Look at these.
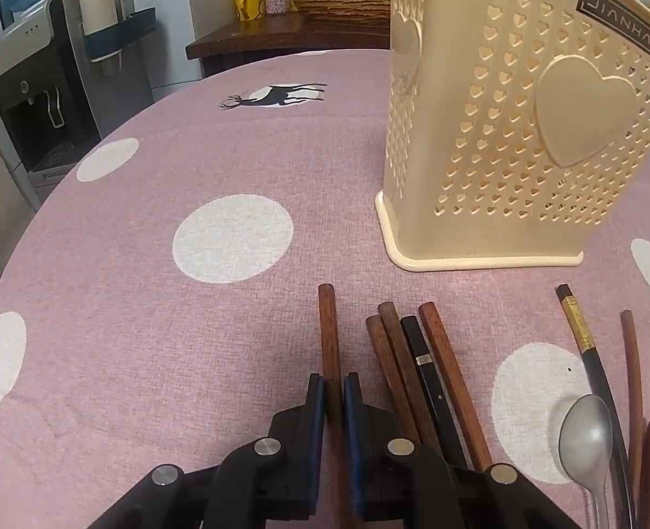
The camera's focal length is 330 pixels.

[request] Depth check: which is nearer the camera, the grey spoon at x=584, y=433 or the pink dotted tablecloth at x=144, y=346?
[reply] The grey spoon
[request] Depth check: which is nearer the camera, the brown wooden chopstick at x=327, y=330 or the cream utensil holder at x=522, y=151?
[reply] The cream utensil holder
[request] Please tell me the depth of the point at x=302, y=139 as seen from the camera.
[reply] 24.9 cm
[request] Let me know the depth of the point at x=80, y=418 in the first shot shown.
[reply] 11.5 cm
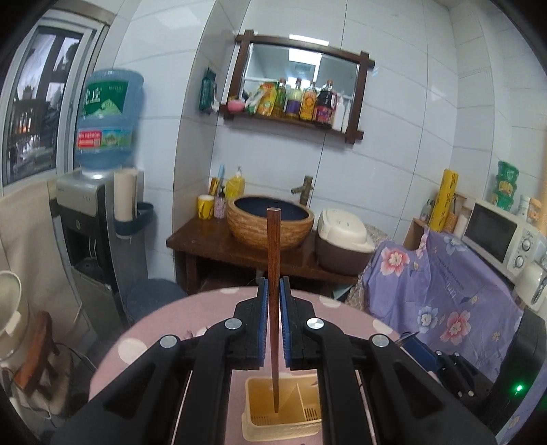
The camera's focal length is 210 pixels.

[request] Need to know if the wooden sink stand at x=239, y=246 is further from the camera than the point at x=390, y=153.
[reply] Nope
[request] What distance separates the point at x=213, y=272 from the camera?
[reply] 100.2 cm
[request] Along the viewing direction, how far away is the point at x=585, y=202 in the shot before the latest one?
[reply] 12.8 cm
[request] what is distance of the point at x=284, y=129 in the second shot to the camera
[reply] 105.2 cm
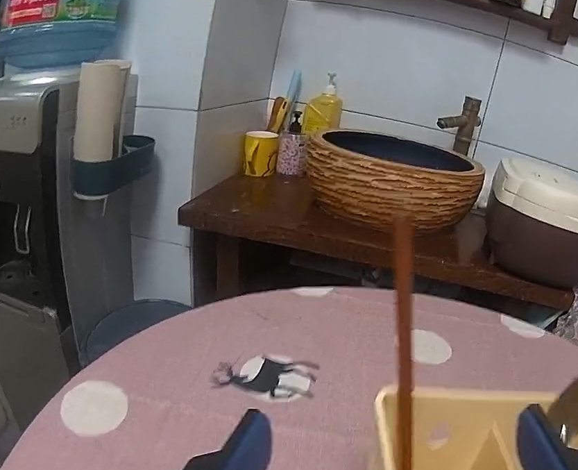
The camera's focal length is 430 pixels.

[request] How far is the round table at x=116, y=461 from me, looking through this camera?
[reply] 30.2 cm
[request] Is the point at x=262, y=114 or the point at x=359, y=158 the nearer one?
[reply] The point at x=359, y=158
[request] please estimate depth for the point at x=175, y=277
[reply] 99.2 cm
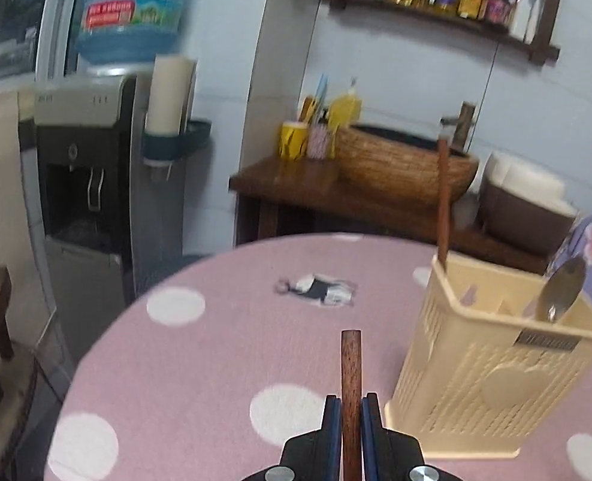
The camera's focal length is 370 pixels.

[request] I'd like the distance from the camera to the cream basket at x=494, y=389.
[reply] 21.2 cm
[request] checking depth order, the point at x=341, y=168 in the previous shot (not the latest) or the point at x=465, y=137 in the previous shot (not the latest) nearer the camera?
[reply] The point at x=341, y=168 in the previous shot (not the latest)
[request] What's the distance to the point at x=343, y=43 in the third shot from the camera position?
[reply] 108.4 cm
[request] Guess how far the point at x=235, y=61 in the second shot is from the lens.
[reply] 90.3 cm
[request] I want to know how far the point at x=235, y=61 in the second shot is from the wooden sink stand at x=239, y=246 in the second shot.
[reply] 103.7 cm
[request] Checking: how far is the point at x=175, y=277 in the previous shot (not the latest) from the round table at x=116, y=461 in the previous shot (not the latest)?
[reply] 70.5 cm
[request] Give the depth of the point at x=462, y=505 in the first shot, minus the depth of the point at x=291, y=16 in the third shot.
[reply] -104.2 cm
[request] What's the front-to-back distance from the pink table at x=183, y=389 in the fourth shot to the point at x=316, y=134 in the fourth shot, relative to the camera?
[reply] 81.3 cm
